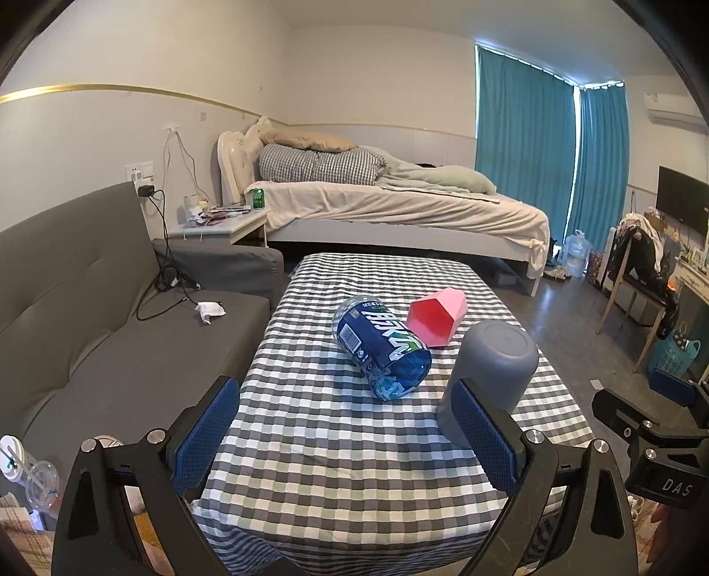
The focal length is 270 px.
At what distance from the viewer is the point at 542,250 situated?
4.520 feet

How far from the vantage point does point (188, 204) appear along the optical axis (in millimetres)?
1080

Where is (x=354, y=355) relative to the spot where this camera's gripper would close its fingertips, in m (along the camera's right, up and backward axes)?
(0.010, -0.017, -0.136)

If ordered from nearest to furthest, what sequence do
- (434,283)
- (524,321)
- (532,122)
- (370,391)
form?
(370,391)
(434,283)
(524,321)
(532,122)

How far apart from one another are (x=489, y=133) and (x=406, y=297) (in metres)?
3.040

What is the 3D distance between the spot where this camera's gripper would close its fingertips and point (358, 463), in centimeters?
11.7

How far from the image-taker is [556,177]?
234.0 centimetres

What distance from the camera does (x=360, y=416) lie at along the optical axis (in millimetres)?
241

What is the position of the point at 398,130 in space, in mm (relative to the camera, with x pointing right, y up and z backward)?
(554, 1802, -2401)

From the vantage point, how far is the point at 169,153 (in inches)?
37.28

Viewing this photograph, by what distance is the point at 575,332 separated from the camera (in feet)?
3.927

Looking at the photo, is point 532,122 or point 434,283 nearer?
point 434,283

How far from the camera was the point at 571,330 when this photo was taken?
1.210 meters

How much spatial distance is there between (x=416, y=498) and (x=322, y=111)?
3.097 metres

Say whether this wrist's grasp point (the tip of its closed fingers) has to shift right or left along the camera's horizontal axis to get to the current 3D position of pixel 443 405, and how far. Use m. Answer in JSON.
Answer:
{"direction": "right", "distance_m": 0.088}

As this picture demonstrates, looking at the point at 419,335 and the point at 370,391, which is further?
the point at 419,335

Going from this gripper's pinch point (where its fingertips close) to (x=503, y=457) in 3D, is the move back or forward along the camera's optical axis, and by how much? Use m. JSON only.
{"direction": "back", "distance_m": 0.069}

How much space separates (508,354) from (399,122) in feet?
9.690

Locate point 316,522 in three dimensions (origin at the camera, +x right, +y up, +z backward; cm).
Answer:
(-2.0, -15.6, -14.8)

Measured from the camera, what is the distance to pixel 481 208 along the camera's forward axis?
1384mm

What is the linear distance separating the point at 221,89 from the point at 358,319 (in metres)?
1.822

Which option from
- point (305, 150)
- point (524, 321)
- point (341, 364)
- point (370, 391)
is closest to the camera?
point (370, 391)

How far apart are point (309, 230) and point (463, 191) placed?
3.868 ft

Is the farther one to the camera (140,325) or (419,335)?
(140,325)

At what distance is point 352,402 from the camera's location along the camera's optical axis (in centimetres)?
25.6

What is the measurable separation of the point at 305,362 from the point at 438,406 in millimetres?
156

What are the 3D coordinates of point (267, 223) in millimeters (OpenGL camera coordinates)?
(-450, 461, -1493)
